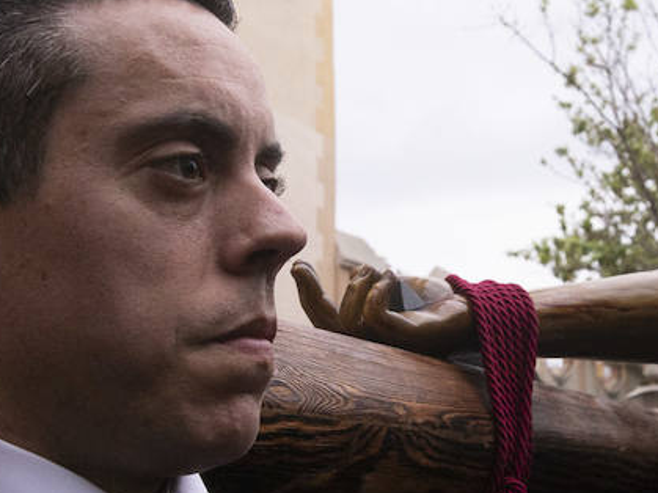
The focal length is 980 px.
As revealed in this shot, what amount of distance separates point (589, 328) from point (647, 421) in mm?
330

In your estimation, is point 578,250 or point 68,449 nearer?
point 68,449

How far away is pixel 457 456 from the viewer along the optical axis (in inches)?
53.1

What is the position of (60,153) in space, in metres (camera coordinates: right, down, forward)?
(-0.30, -0.11, 1.12)

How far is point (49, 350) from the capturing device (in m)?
1.08

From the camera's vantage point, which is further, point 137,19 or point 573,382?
point 573,382

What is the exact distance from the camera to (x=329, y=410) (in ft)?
4.11

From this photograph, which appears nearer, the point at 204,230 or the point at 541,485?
the point at 204,230

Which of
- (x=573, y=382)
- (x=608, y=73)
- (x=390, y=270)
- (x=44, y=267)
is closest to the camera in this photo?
(x=44, y=267)

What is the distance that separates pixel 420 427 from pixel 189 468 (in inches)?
13.7

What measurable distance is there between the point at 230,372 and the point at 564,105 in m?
9.82

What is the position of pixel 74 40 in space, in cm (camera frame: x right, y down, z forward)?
(-30, -25, 118)

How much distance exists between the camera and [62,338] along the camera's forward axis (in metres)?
1.08

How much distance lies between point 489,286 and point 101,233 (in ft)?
1.88

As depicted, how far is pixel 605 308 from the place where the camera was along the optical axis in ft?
4.68

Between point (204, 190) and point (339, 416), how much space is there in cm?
34

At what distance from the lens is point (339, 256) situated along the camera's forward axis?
10.1 meters

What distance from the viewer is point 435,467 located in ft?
4.38

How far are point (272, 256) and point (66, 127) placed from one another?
0.28 m

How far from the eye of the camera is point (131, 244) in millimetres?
1079

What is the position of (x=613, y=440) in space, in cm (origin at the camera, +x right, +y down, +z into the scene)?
(46, 31, 156)

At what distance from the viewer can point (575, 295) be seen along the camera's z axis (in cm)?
144

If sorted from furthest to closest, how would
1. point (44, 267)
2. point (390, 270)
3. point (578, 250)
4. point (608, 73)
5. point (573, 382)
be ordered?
point (573, 382), point (578, 250), point (608, 73), point (390, 270), point (44, 267)
